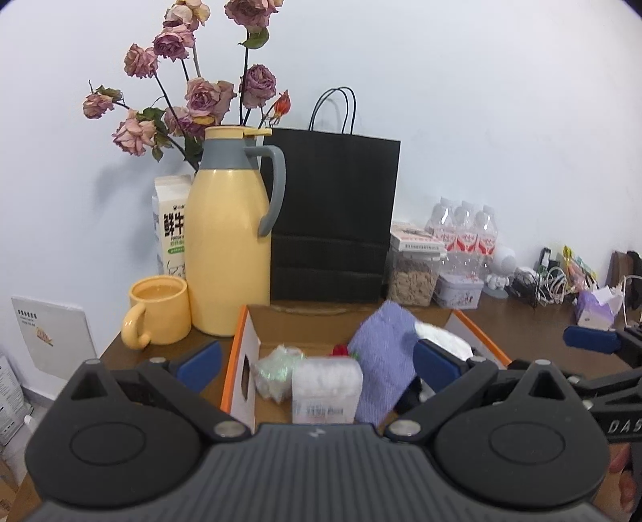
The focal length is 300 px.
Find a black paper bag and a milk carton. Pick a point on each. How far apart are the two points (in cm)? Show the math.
Black paper bag: at (331, 233), depth: about 56.4 cm
Milk carton: at (172, 189), depth: about 46.6 cm
Offset in the image plane: about 28.7 cm
Depth offset = 56.4 - 46.6 = 9.8 cm
Distance = sqrt(offset in the image plane^2 + depth offset^2) = sqrt(28.7^2 + 9.8^2) = 30.3 cm
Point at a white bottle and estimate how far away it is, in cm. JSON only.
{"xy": [484, 220], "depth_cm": 66.1}
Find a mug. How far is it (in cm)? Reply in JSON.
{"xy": [159, 318], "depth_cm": 38.6}
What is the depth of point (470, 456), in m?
0.046
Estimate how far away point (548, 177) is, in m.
0.654
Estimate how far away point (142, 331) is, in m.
0.381
